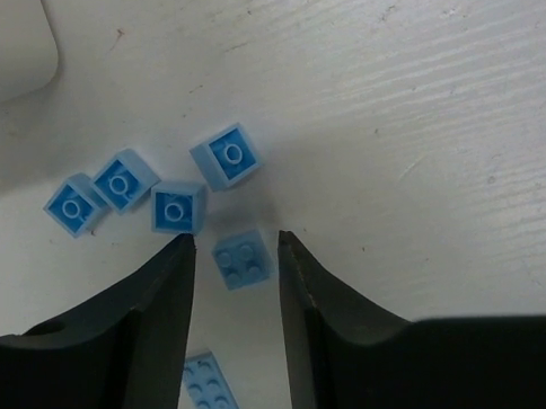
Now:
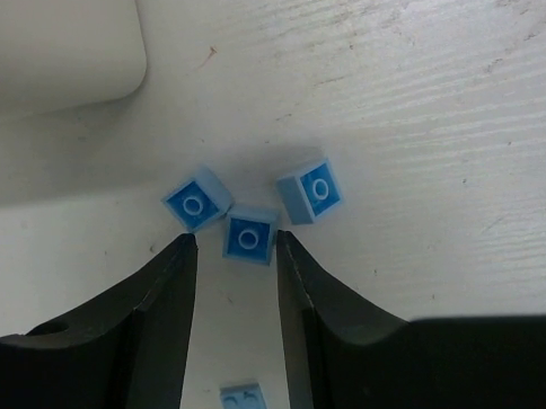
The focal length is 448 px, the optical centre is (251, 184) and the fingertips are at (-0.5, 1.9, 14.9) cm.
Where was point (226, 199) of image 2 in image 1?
[150, 176]
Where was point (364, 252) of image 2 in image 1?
[284, 210]
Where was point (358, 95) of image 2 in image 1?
[263, 58]
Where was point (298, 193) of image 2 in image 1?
[209, 159]
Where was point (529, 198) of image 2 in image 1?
[440, 141]
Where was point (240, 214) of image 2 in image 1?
[164, 188]
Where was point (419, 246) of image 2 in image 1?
[339, 199]
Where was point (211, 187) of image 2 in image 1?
[135, 165]
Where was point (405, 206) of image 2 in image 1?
[321, 162]
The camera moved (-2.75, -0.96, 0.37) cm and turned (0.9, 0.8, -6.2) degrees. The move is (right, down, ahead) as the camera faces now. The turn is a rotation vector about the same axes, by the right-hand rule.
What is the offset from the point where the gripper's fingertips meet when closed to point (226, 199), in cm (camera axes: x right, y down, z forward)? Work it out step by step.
Match in image 1: (150, 176)
Lens distortion: small
Without the rotation = (150, 176) rotated by (-0.9, -0.8, 6.2) degrees = (145, 172)
Disparity in x = 145 - 226 = -81 px
Pixels from centre = 145 - 251 = -106 px
Depth = (focal length · move right - pixels from centre · move ahead) / disparity = (448 · (-2.75) - (-106) · 0.37) / (-81) = (-1232 - (-39.22)) / (-81) = -1192.78 / (-81) = 14.7 cm
Right of the camera = (x - centre x) · depth / focal length = (226 - 251) · 14.7 / 448 = -0.8 cm
Down from the camera = (y - centre y) · depth / focal length = (199 - 184) · 14.7 / 448 = 0.5 cm
From the fingertips = (right, down, depth) - fingertips = (-0.8, 0.5, 14.7) - (-0.5, 1.9, 14.9) = (-0.3, -1.4, -0.2) cm
Between the fingers? maybe
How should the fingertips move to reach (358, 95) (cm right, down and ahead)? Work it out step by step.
Match in image 1: (263, 58)
Lens distortion: small
Without the rotation = (263, 58) rotated by (-0.9, -0.8, 6.2) degrees = (270, 67)
Disparity in x = 270 - 358 = -88 px
Pixels from centre = 270 - 251 = 19 px
Depth = (focal length · move right - pixels from centre · move ahead) / disparity = (448 · (-2.75) - 19 · 0.37) / (-88) = (-1232 - 7.03) / (-88) = -1239.03 / (-88) = 14.1 cm
Right of the camera = (x - centre x) · depth / focal length = (358 - 251) · 14.1 / 448 = 3.4 cm
Down from the camera = (y - centre y) · depth / focal length = (95 - 184) · 14.1 / 448 = -2.8 cm
From the fingertips = (right, down, depth) - fingertips = (3.4, -2.8, 14.1) - (-0.5, 1.9, 14.9) = (3.9, -4.7, -0.8) cm
Between the fingers? no
